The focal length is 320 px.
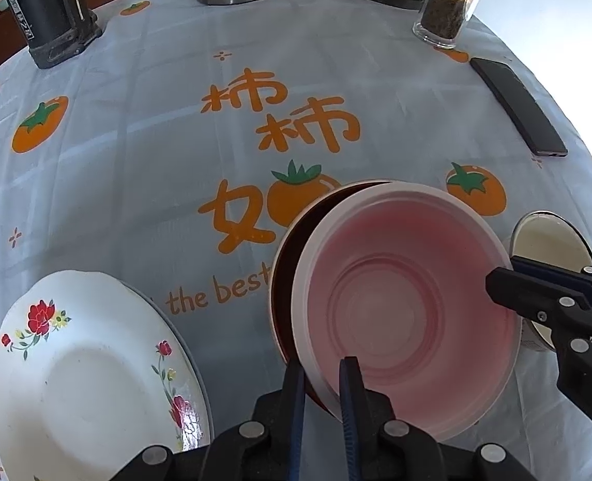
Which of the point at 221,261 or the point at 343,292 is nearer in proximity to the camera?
the point at 343,292

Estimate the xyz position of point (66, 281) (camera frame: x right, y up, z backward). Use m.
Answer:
(-0.141, -0.019, -0.157)

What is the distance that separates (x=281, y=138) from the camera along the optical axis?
0.250m

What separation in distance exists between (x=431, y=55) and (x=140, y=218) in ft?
1.216

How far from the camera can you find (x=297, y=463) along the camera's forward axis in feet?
0.229

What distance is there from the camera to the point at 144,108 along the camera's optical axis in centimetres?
26.8

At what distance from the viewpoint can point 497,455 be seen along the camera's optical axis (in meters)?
0.053

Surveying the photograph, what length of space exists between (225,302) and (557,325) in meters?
0.182

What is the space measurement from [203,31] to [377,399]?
1.392 feet

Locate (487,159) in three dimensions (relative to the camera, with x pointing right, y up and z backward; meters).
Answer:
(0.179, 0.084, -0.258)

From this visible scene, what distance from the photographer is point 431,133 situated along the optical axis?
10.37 inches

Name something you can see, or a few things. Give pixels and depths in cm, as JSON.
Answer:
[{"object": "flowered plate", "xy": [82, 384], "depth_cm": 15.5}, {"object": "table", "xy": [135, 162], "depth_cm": 24.1}, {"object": "dark red bowl", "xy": [286, 259], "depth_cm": 14.9}]

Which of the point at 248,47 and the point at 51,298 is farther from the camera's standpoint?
the point at 248,47

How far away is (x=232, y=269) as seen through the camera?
20.5cm

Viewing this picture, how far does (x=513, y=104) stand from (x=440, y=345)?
0.318 metres

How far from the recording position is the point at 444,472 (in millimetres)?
51

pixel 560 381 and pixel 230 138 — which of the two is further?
pixel 230 138

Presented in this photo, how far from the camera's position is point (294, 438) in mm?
75
